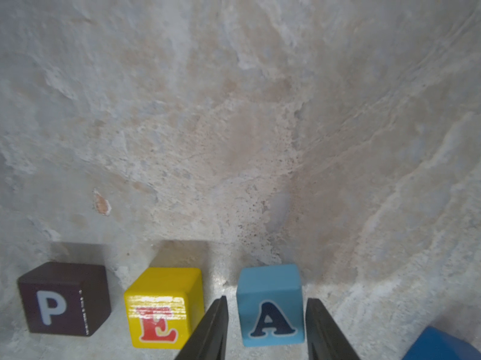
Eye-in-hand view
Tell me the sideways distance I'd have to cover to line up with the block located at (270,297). right: 0.1 cm
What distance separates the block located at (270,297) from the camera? around 9.1 cm
